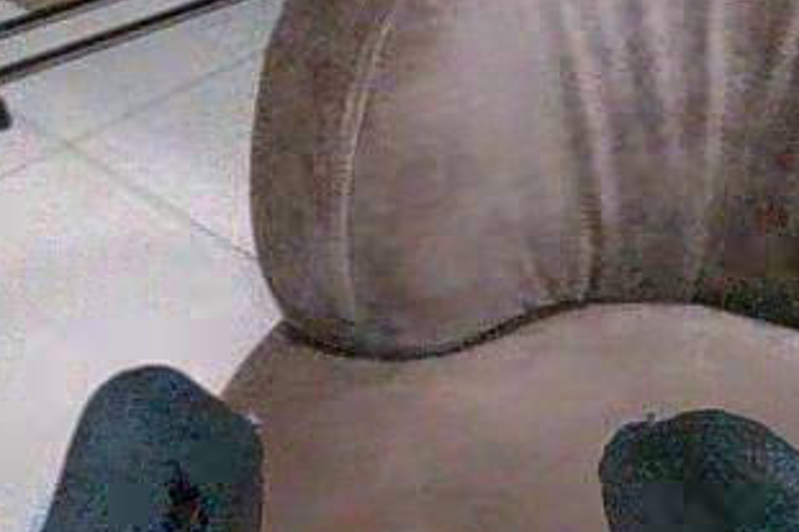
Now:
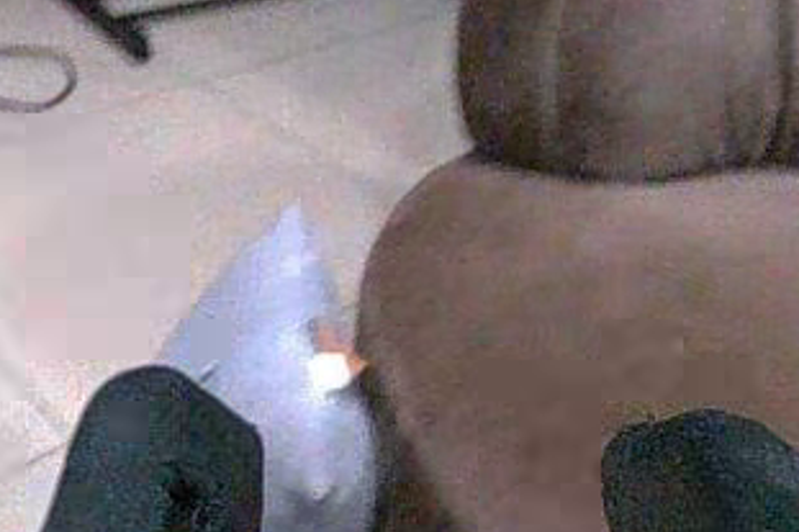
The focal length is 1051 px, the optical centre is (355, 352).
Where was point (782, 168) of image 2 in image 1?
[603, 307]
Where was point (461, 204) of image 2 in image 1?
[272, 400]
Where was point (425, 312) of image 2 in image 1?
out of view
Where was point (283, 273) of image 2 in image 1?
hidden
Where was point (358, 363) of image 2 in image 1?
out of view
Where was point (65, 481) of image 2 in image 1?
on the gripper
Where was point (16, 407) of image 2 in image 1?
out of view
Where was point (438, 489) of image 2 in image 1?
out of view
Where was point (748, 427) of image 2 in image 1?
on the gripper
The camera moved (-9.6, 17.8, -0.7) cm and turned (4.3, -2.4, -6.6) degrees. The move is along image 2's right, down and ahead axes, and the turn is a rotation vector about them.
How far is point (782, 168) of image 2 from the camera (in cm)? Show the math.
Same point in image 1: (603, 307)
Lens distortion: small
Corrected for the turn = (603, 307) rotated by (-4.3, 2.4, 6.6) degrees = (649, 417)
Disparity in y = 417 - 168 = 249 px
Pixels from centre = 417 - 352 = 65 px
Depth = (focal length · move down - pixels from centre · move ahead) / disparity = (1051 · 17.8 - 65 · (-0.7)) / 249 = (18707.8 - (-45.5)) / 249 = 18753.3 / 249 = 75.3 cm
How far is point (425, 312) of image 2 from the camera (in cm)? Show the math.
Same point in image 1: out of view, so can't triangulate
Depth by eye ≈ 59.8 cm
